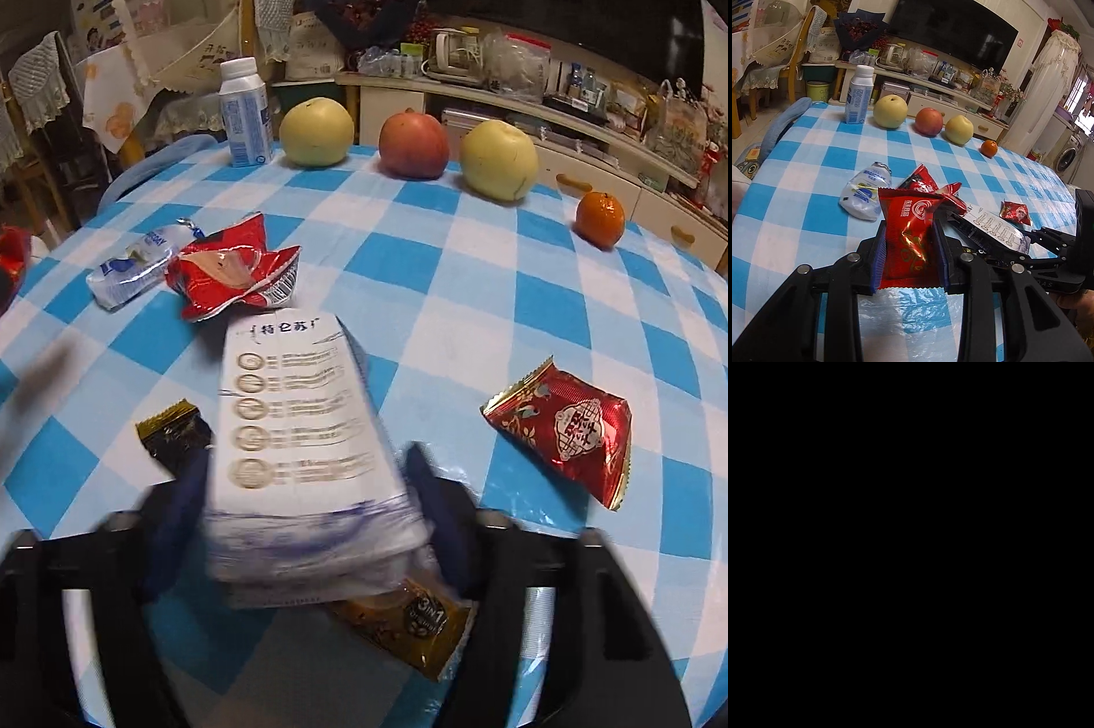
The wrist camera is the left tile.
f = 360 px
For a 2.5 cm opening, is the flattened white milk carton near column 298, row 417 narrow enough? no
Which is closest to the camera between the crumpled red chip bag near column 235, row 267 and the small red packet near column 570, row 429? small red packet
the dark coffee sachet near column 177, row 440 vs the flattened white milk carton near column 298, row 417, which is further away dark coffee sachet
